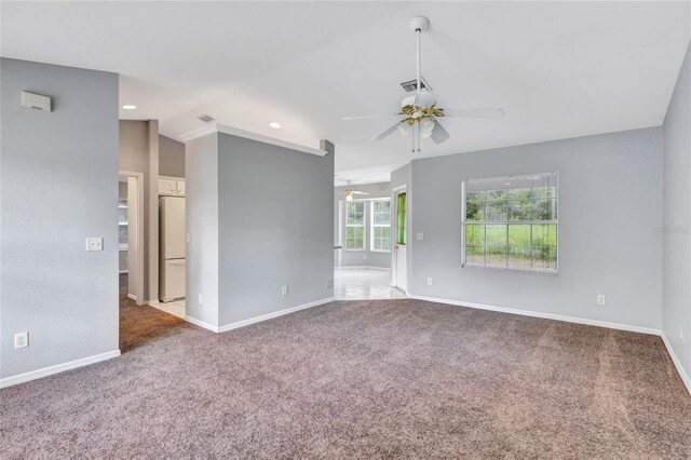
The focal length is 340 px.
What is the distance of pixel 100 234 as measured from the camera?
3201 mm

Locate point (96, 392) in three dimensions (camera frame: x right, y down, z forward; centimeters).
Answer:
(-191, 125, 258)

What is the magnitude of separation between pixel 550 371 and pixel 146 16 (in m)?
4.34

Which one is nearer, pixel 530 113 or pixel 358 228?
pixel 530 113

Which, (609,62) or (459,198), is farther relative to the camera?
(459,198)

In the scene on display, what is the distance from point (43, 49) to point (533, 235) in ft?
19.0

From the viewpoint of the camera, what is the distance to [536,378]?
284 centimetres

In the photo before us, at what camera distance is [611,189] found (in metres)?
4.26

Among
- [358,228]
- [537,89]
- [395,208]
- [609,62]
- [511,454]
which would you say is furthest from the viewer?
[358,228]

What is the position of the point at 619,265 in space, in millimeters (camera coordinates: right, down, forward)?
(3438, 441, 4227)

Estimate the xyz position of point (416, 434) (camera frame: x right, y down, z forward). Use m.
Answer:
(0.44, 1.26, 2.07)

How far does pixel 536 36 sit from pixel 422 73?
1.04 metres

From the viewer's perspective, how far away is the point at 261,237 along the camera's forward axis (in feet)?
15.1

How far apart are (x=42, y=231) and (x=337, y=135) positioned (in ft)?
12.6

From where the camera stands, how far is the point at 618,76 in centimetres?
308

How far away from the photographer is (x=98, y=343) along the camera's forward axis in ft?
10.5

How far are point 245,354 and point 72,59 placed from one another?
10.0 ft

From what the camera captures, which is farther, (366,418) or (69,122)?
(69,122)

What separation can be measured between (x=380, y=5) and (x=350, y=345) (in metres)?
3.15

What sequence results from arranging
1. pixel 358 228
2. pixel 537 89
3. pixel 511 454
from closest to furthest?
pixel 511 454 < pixel 537 89 < pixel 358 228

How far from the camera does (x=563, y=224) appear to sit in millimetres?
4605

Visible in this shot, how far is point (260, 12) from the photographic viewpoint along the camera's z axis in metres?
2.54

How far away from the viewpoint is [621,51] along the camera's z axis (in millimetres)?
2752
